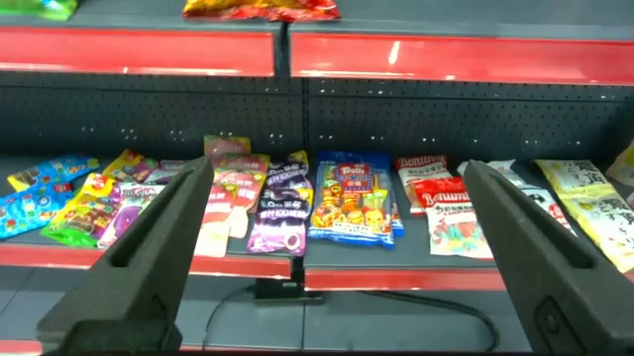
the spot at 461,114 depth (from camera) = 68 cm
depth to the spot at 130,215 = 61 cm
the spot at 348,337 observed depth = 84 cm
the spot at 50,228 distance to camera = 61 cm
the spot at 353,101 distance from lens = 66 cm
the spot at 130,215 → the spot at 50,228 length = 15 cm
the spot at 150,80 depth estimate = 64 cm
the spot at 236,96 depth (from camera) = 66 cm
